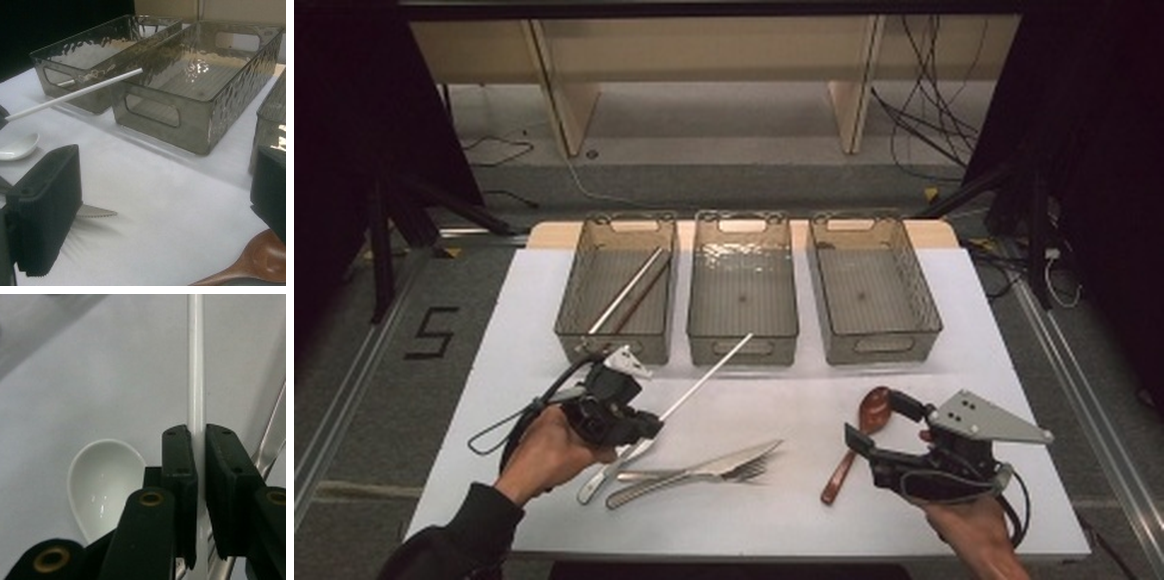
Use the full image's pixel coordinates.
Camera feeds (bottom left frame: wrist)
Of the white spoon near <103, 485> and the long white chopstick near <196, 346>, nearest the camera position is the long white chopstick.
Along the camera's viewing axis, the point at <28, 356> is 18.9 cm out.
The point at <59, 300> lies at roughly 19.7 cm from the camera.
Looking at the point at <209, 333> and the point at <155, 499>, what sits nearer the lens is the point at <155, 499>.
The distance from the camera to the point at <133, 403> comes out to 18.4 cm.
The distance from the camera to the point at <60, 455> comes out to 17.7 cm.
